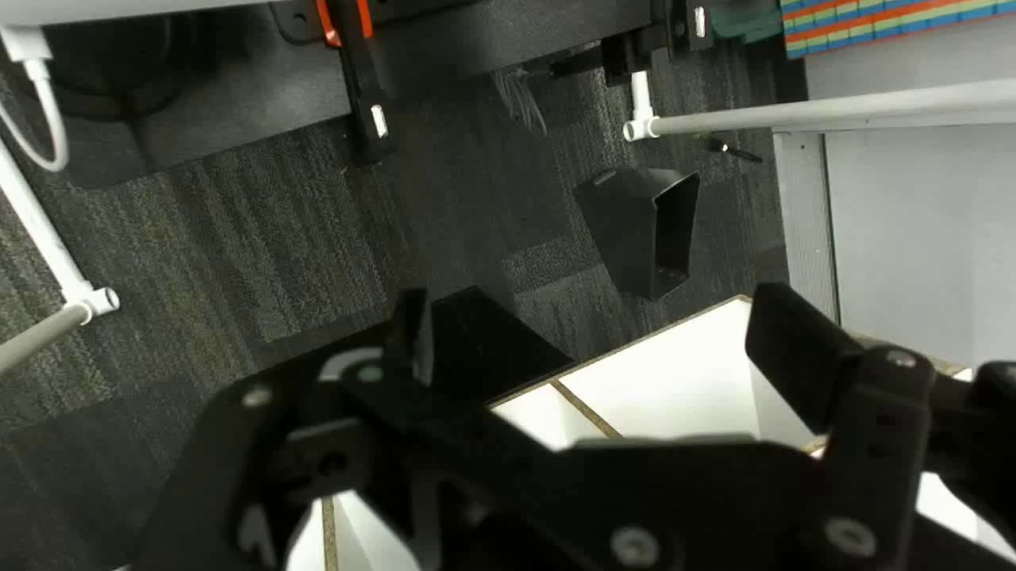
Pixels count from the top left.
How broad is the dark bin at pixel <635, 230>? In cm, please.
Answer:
21.5 cm
